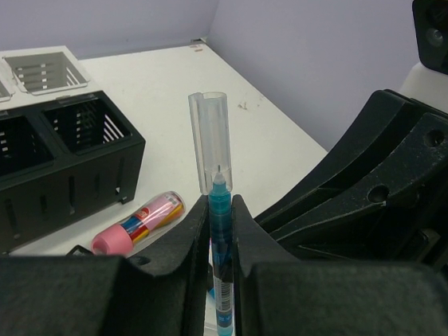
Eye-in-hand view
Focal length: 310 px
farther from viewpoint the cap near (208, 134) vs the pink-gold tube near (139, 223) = The pink-gold tube.
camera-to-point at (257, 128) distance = 71 centimetres.
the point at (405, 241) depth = 14 centimetres.
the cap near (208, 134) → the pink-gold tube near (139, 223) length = 33 centimetres.
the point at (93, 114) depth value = 43 centimetres.
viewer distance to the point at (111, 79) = 65 centimetres.
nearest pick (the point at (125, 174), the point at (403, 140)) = The point at (403, 140).
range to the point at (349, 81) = 69 centimetres.
